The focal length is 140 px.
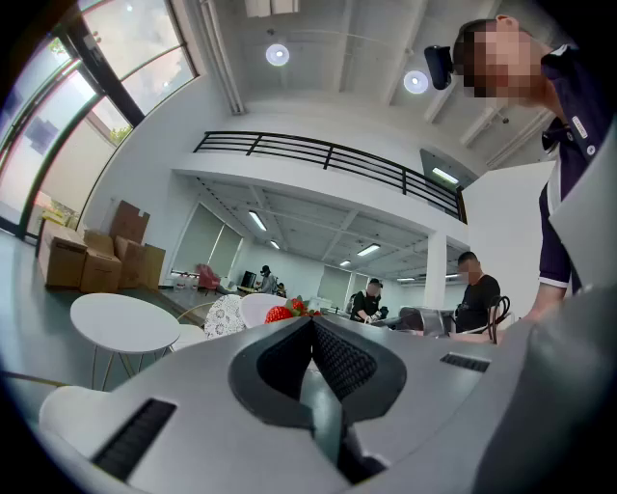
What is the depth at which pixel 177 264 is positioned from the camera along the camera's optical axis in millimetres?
3117

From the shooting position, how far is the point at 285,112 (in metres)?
2.851

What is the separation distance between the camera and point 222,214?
4459 millimetres

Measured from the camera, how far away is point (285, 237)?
18.779 feet

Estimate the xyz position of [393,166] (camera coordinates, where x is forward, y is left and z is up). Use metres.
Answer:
(2.438, -1.643, 1.572)

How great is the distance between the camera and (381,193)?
207.0 cm

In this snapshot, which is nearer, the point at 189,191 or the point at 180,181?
the point at 180,181

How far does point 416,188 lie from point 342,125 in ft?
6.935

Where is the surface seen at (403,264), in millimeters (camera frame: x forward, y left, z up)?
(4846, -3442, -696)

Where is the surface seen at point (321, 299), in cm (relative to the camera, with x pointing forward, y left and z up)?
(658.0, -52.2, -251.0)

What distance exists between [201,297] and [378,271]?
704.8 cm

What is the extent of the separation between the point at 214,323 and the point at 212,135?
13.173ft

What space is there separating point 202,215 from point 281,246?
12.135ft

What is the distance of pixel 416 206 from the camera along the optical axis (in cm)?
205.0

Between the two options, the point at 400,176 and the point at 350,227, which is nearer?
the point at 400,176

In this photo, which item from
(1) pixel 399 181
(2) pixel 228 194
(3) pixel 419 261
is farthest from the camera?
(3) pixel 419 261

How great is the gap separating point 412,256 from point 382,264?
1.788m

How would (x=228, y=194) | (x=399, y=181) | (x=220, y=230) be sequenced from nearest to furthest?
(x=399, y=181)
(x=228, y=194)
(x=220, y=230)

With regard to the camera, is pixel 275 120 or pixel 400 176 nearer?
pixel 400 176

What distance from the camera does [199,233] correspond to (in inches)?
146.88

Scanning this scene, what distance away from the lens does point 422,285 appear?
5895mm

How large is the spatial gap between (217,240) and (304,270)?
403.0 cm

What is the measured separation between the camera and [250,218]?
482.7 cm
